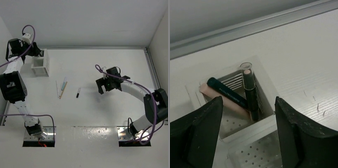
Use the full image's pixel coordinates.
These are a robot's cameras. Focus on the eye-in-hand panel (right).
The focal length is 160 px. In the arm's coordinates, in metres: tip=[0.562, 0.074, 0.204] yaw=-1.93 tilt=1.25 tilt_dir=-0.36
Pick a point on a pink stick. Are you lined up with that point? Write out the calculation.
Pink stick: pixel (226, 101)
Spot straight below the gripper: (250, 118)
Error right in the picture ~ -0.032 m
Error up in the picture ~ 0.018 m
Picture right, in the arm's axes = (cos(yaw), sin(yaw)) = (cos(-1.93), sin(-1.93)) = (-0.352, -0.936)
Picture up, in the arm's axes = (-sin(yaw), cos(yaw)) = (0.936, -0.352)
Move = error right * picture right + error up * picture up = -0.032 * (-0.352, -0.936) + 0.018 * (0.936, -0.352) = (0.028, 0.024) m
New position = tip + move = (0.562, 0.074) + (0.028, 0.024) = (0.590, 0.098) m
Distance to move = sqrt(0.028**2 + 0.024**2) = 0.037 m
Lined up (within 0.02 m)? 0.037 >= 0.02, so no
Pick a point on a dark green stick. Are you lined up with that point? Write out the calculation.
Dark green stick: pixel (226, 92)
Spot straight below the gripper: (250, 118)
Error right in the picture ~ -0.031 m
Error up in the picture ~ 0.027 m
Picture right, in the arm's axes = (cos(yaw), sin(yaw)) = (cos(-1.93), sin(-1.93)) = (-0.352, -0.936)
Picture up, in the arm's axes = (-sin(yaw), cos(yaw)) = (0.936, -0.352)
Move = error right * picture right + error up * picture up = -0.031 * (-0.352, -0.936) + 0.027 * (0.936, -0.352) = (0.036, 0.020) m
New position = tip + move = (0.562, 0.074) + (0.036, 0.020) = (0.598, 0.094) m
Distance to move = sqrt(0.036**2 + 0.020**2) = 0.041 m
Lined up (within 0.02 m)? 0.041 >= 0.02, so no
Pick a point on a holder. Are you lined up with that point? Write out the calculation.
Holder: pixel (246, 133)
Spot straight below the gripper: (250, 118)
Error right in the picture ~ -0.004 m
Error up in the picture ~ -0.025 m
Picture right, in the arm's axes = (cos(yaw), sin(yaw)) = (cos(-1.93), sin(-1.93)) = (-0.352, -0.936)
Picture up, in the arm's axes = (-sin(yaw), cos(yaw)) = (0.936, -0.352)
Move = error right * picture right + error up * picture up = -0.004 * (-0.352, -0.936) + (-0.025) * (0.936, -0.352) = (-0.022, 0.013) m
New position = tip + move = (0.562, 0.074) + (-0.022, 0.013) = (0.540, 0.087) m
Distance to move = sqrt((-0.022)**2 + 0.013**2) = 0.026 m
Lined up (within 0.02 m)? 0.026 >= 0.02, so no
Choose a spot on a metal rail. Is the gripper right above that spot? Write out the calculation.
Metal rail: pixel (246, 23)
Spot straight below the gripper: (250, 118)
Error right in the picture ~ -0.011 m
Error up in the picture ~ 0.252 m
Picture right, in the arm's axes = (cos(yaw), sin(yaw)) = (cos(-1.93), sin(-1.93)) = (-0.352, -0.936)
Picture up, in the arm's axes = (-sin(yaw), cos(yaw)) = (0.936, -0.352)
Move = error right * picture right + error up * picture up = -0.011 * (-0.352, -0.936) + 0.252 * (0.936, -0.352) = (0.240, -0.078) m
New position = tip + move = (0.562, 0.074) + (0.240, -0.078) = (0.802, -0.004) m
Distance to move = sqrt(0.240**2 + (-0.078)**2) = 0.252 m
Lined up (within 0.02 m)? 0.252 >= 0.02, so no
